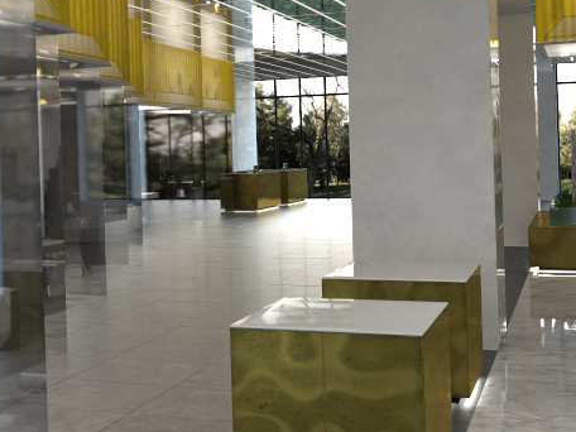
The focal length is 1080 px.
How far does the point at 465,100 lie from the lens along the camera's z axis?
1318cm

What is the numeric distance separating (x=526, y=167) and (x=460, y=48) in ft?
45.5

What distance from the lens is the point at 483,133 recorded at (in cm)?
1316

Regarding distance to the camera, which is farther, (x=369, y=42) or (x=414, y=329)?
(x=369, y=42)

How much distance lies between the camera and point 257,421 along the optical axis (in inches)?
301

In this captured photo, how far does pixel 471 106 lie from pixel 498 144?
107cm

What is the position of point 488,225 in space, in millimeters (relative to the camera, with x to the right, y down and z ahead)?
(2218, 92, 13221)

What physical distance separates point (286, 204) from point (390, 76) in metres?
35.1

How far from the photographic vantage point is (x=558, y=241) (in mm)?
21111

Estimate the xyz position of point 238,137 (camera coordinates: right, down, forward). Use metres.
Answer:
(-2.38, -3.71, 51.19)

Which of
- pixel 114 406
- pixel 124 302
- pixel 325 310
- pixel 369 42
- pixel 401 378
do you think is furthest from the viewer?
pixel 124 302

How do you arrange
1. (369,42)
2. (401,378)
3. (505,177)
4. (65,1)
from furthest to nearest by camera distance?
(505,177) > (369,42) > (65,1) > (401,378)

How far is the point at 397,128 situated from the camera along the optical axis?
527 inches

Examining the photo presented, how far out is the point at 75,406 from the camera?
33.1ft

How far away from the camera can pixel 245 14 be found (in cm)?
2799

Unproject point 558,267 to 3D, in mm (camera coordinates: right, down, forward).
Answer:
(4736, 892, 21129)

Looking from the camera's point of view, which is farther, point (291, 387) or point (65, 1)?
point (65, 1)

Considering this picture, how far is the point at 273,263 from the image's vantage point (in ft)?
76.1

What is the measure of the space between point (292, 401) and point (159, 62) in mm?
27079

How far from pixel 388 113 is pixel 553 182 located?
36259mm

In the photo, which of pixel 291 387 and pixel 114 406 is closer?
pixel 291 387

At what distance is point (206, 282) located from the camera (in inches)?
783

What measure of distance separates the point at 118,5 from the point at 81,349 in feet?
36.4
